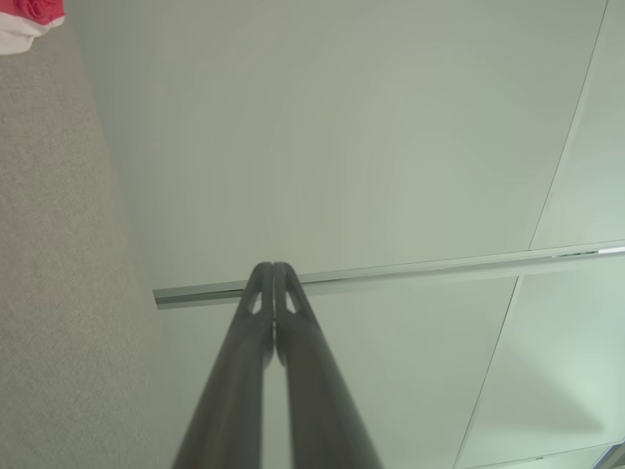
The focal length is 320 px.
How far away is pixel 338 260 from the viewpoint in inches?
32.64

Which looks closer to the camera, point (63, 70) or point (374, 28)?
point (63, 70)

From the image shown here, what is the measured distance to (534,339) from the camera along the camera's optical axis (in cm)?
106.2

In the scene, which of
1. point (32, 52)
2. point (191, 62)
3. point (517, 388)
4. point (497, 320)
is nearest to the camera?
point (32, 52)

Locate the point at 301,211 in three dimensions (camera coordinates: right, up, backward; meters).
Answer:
(-0.026, 0.054, -0.751)

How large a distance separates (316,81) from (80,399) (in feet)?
2.059

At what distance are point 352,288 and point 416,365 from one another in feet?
1.249

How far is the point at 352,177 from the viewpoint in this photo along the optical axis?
0.739 meters

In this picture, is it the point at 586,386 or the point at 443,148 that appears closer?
the point at 443,148

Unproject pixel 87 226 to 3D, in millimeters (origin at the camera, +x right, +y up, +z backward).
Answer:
(-202, 8, -267)

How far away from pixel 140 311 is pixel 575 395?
155.9 cm

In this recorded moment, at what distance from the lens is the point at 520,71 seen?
0.704m

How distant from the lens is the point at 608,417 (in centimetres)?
122.5

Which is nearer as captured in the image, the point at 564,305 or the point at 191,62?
the point at 191,62

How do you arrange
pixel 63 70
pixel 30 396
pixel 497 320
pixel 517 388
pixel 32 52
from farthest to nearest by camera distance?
1. pixel 517 388
2. pixel 497 320
3. pixel 63 70
4. pixel 32 52
5. pixel 30 396

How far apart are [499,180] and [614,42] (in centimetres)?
35.1

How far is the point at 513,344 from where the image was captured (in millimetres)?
1054

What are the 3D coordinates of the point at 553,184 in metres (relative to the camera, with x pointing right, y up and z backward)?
(0.591, 0.122, -0.836)

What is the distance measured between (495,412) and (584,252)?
0.654 meters

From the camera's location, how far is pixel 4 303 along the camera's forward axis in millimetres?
164

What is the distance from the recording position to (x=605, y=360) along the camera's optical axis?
3.838ft

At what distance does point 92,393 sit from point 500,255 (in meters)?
0.958

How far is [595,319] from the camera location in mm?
1068
